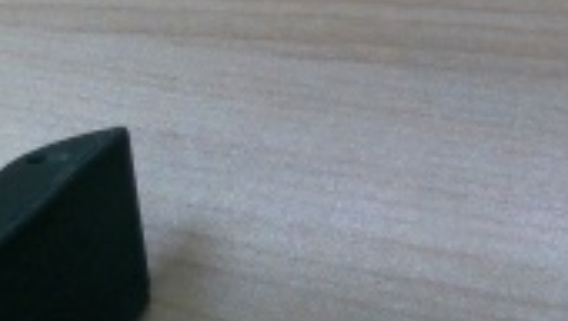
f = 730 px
Work out how far the surface at x=175, y=1 is from the camera's viewpoint. Answer in centimeters.
12.0

Guess how far the surface at x=185, y=295 is from the lens. Answer in centimeters.
10.1

What's the camera depth reading for the surface at x=426, y=48? Answer in centimeters.
10.9

Assess if the surface at x=121, y=145 is at a larger distance from the camera than the surface at x=302, y=65. Return a boolean.
False

Camera-to-surface at x=192, y=28 range? Answer in centimeters.
11.7

Is the surface at x=482, y=198 less than 4 centimetres from the camera? Return a boolean.
False

Can you estimate how far the surface at x=302, y=65 is from the surface at x=482, y=198? Answer in centimeters.
3.4

Measure the straight-line distance from the surface at x=121, y=145 to the surface at x=192, y=28. Answer in centimeters.
3.8

